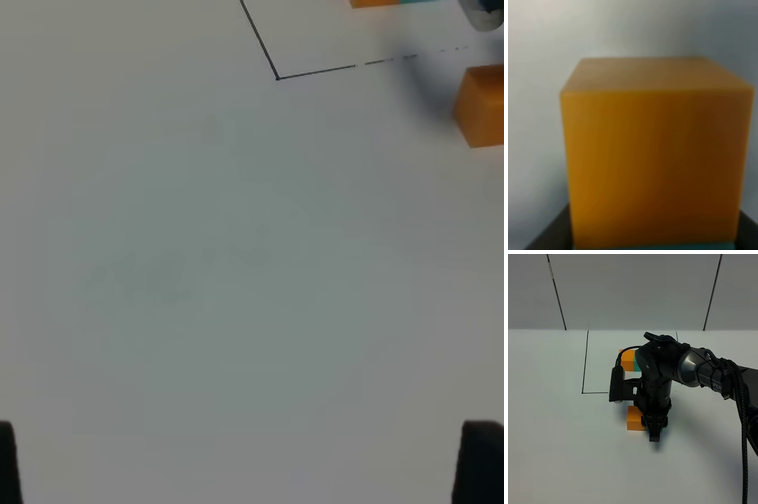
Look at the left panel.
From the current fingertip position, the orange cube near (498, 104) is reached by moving 19.4 centimetres to the right, 2.4 centimetres up and 31.4 centimetres forward.
